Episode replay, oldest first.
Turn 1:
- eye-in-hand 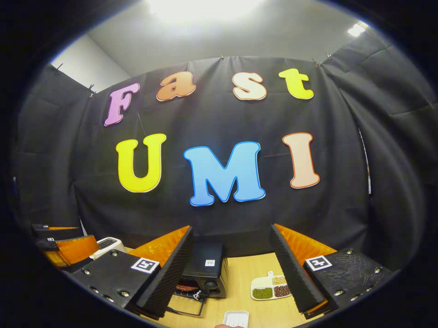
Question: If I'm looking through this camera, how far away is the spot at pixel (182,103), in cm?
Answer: 66.2 cm

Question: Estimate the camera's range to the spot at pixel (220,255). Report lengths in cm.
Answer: 40.7 cm

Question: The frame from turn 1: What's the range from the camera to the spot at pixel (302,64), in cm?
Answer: 67.9 cm

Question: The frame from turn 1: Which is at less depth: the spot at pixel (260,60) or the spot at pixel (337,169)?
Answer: The spot at pixel (337,169)

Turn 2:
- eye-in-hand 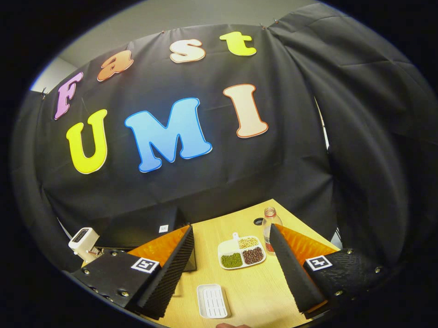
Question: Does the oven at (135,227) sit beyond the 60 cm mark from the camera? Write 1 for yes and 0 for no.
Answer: 0

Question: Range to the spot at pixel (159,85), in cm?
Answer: 53.5 cm

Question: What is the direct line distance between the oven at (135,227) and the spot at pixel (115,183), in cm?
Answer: 29.5 cm

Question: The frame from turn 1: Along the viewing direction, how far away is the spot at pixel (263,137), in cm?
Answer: 64.2 cm

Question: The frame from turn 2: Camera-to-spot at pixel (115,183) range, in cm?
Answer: 56.3 cm

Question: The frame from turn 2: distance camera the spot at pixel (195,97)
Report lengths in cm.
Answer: 58.4 cm

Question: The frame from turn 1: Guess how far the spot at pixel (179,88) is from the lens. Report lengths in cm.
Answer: 67.2 cm

